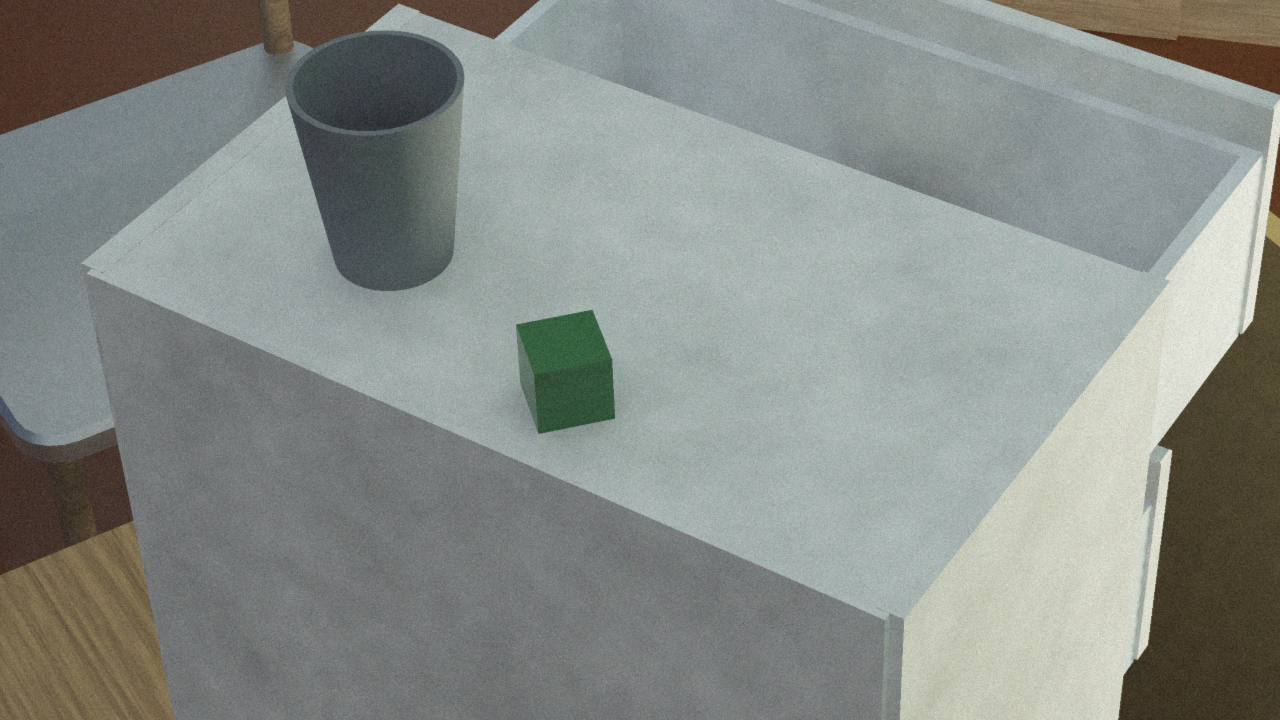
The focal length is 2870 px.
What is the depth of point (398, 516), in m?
1.195
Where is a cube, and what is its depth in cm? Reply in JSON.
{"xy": [565, 371], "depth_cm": 111.8}
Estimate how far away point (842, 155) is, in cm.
146.6
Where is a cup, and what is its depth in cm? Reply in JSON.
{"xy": [382, 172], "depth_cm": 115.4}
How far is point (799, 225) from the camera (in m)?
1.230
